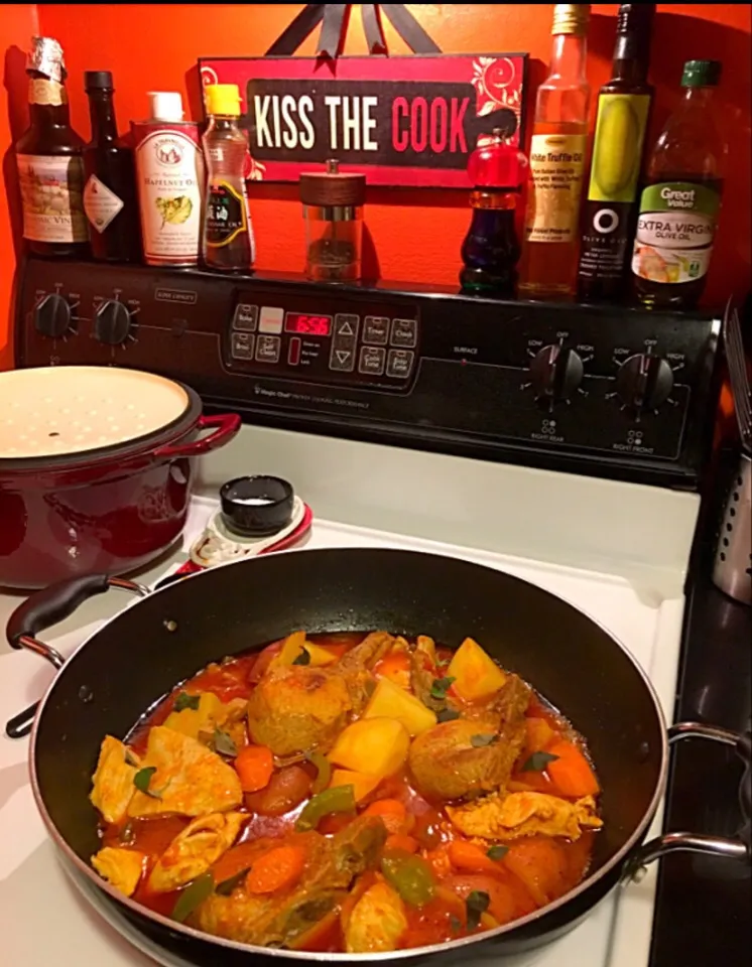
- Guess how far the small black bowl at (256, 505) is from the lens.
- I'd say 124.7 cm.
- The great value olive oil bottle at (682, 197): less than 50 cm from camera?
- No
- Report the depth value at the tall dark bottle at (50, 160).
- About 139.4 cm.
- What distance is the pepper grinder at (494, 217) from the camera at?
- Depth: 128.1 cm.
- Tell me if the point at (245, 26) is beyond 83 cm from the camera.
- Yes
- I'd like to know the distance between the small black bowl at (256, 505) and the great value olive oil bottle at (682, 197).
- 49.4 cm
